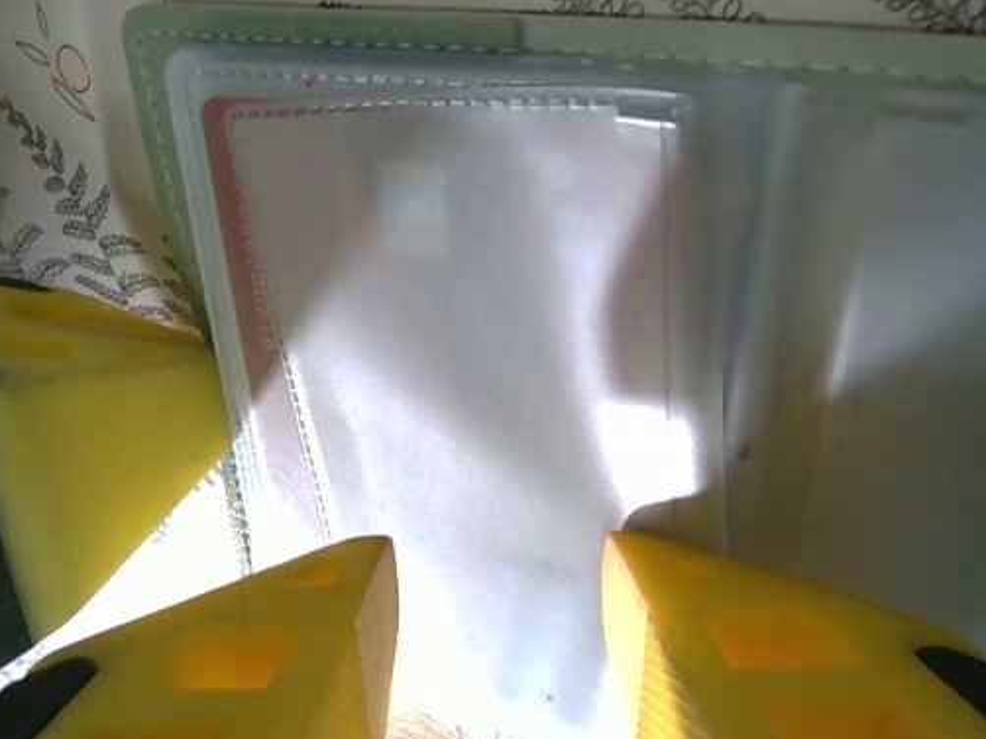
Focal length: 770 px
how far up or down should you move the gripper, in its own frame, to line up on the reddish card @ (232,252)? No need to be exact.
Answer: Move the gripper 3 cm up.
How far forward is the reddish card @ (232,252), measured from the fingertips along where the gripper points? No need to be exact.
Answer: Close to 3 cm.
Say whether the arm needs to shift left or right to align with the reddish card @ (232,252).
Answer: The reddish card @ (232,252)? left.
